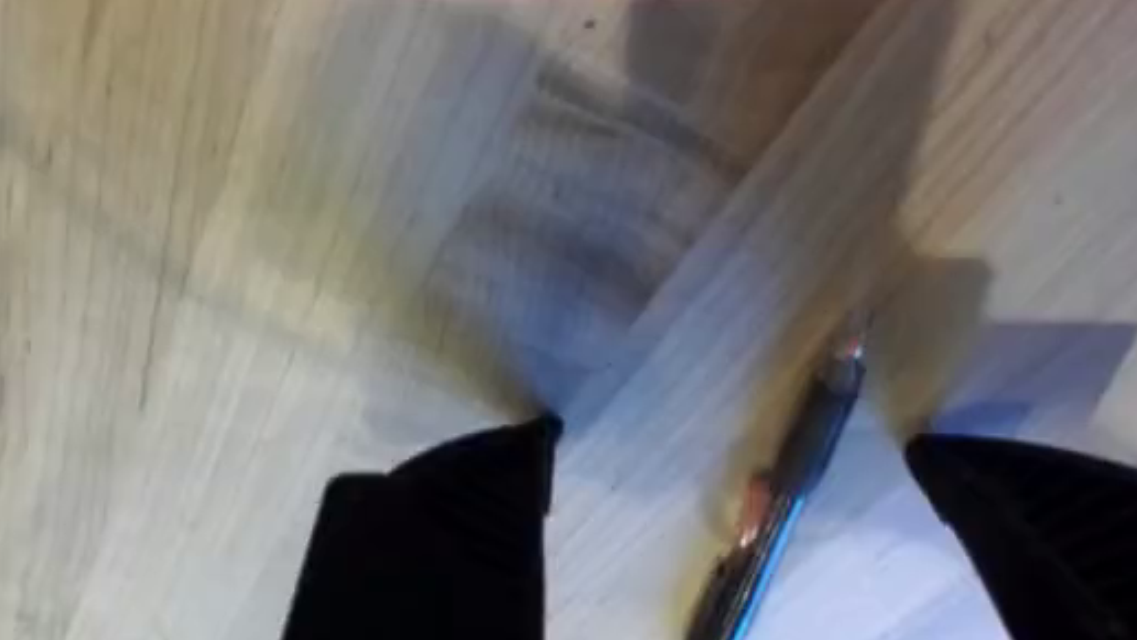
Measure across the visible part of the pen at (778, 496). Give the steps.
Physical size ≈ 1.5 cm
Edges: (750, 483), (802, 507)
Size in pixels = √((802 - 750)² + (507 - 483)²) = 57 px
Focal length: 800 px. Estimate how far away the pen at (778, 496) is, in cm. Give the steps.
Distance = focal length × physical size / size in pixels = 800 × 1.5 / 57 = 21.1 cm
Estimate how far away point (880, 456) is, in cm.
20.9
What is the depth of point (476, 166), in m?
0.162
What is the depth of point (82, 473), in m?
0.217
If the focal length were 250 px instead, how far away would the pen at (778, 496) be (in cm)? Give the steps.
Distance = focal length × physical size / size in pixels = 250 × 1.5 / 57 = 6.6 cm
